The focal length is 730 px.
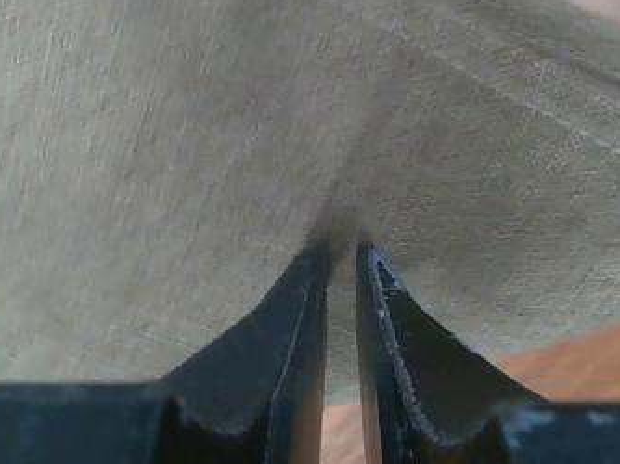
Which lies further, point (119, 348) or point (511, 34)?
point (119, 348)

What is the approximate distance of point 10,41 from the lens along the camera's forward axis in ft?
0.420

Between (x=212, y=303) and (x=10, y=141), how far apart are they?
0.054 metres

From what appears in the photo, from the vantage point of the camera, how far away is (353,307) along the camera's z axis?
0.525 feet

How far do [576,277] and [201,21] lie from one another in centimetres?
9.6

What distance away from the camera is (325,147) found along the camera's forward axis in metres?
0.140

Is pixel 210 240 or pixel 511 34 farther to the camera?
pixel 210 240

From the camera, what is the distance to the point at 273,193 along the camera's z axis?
0.484ft

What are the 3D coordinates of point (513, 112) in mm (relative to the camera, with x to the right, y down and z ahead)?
(38, -22, 134)

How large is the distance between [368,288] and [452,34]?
47mm

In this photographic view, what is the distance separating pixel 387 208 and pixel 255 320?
5.2 centimetres

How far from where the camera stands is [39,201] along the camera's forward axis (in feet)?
0.488

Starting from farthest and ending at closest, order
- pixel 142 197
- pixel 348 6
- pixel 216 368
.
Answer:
1. pixel 142 197
2. pixel 348 6
3. pixel 216 368

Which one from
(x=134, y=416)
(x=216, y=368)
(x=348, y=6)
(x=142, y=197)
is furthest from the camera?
(x=142, y=197)

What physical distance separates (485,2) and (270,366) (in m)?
0.075

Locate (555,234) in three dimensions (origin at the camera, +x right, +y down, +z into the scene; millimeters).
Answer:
(52, 1, 151)

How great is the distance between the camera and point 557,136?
5.39 inches

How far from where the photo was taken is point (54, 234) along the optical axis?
15.4 centimetres

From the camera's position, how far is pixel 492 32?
0.412ft

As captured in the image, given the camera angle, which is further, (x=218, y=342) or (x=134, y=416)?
(x=218, y=342)

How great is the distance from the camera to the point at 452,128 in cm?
13.6

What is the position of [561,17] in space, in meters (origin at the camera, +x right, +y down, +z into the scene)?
(0.045, -0.038, 0.125)

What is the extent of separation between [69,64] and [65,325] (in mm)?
65
